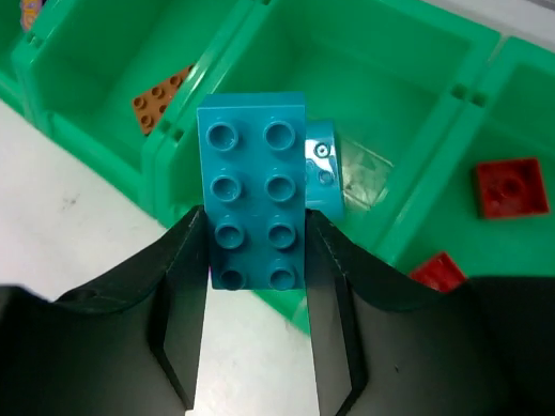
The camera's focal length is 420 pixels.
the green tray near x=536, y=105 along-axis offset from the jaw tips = 79 mm.
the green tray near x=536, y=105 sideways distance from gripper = Right: 142 mm.
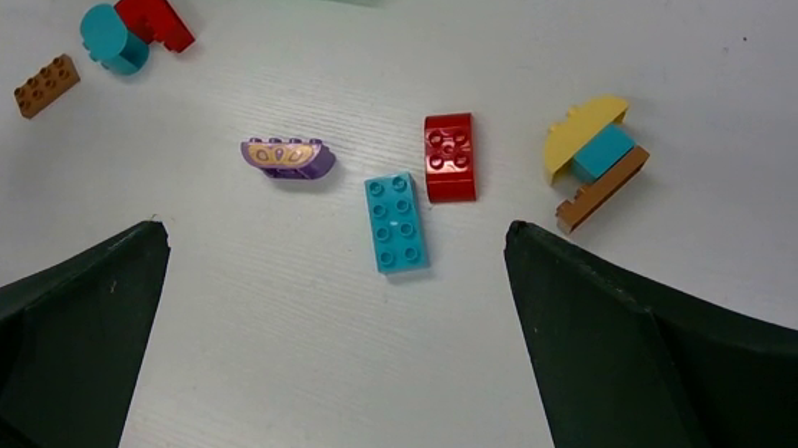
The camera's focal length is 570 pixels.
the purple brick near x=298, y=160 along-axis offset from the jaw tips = 173 mm.
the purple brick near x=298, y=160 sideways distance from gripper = Left: 25 mm.
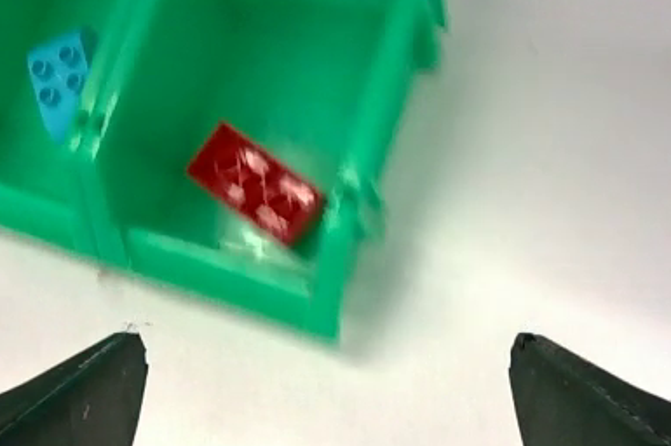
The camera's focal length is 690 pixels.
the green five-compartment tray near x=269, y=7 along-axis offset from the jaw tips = 253 mm.
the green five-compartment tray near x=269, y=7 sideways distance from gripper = Left: 30 mm.
